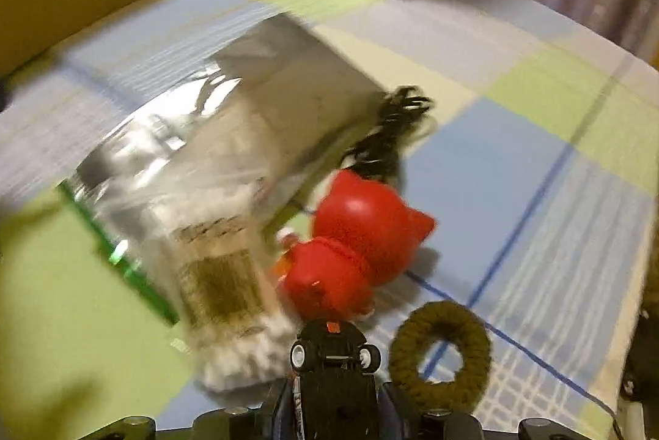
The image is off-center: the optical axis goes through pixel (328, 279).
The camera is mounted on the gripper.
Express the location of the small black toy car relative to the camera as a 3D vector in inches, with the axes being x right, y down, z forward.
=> (0.0, 1.0, 5.4)
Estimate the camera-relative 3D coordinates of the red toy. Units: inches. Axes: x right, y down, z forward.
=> (0.5, -0.7, 6.9)
